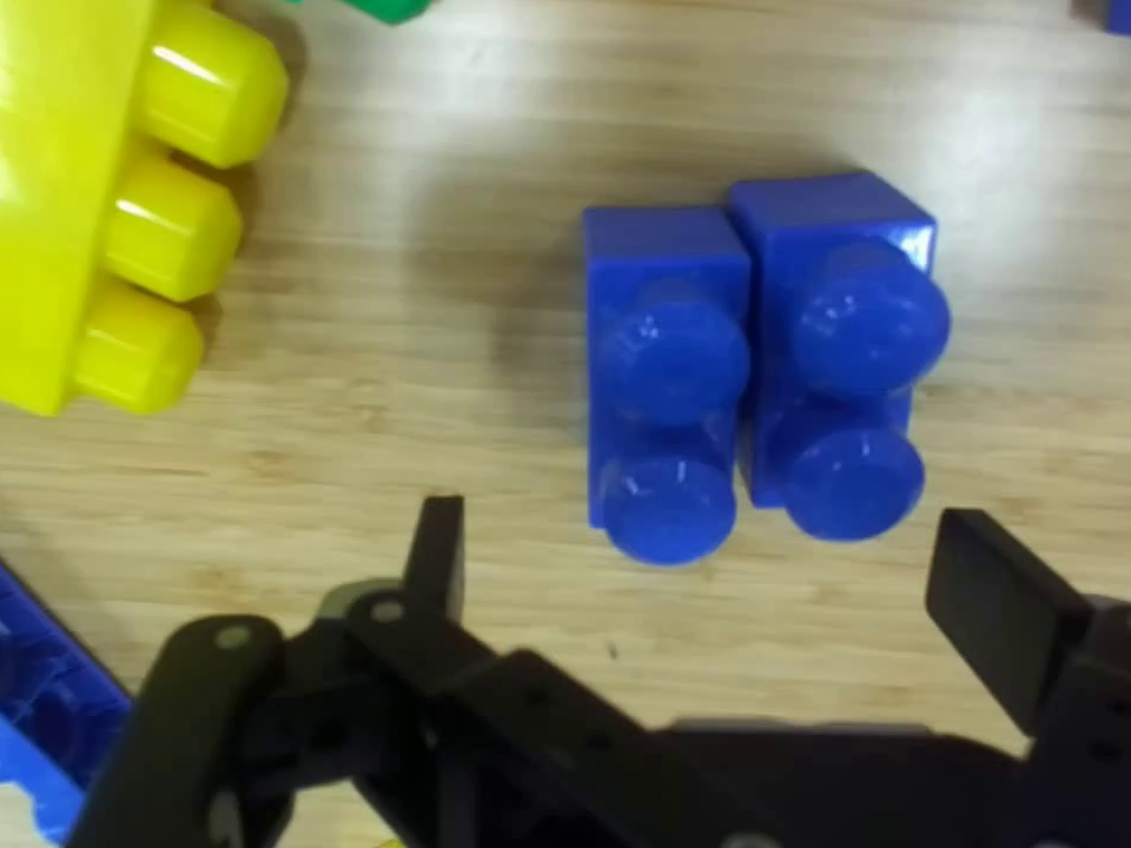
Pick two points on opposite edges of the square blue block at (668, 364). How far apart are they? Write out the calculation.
True size ~ 7.6 cm
Edges: (666, 208), (672, 564)
Size in the image = sqrt((672 - 666)**2 + (564 - 208)**2) = 356 px
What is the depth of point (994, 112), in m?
0.18
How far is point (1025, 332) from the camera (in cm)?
21.1
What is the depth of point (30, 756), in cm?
24.5
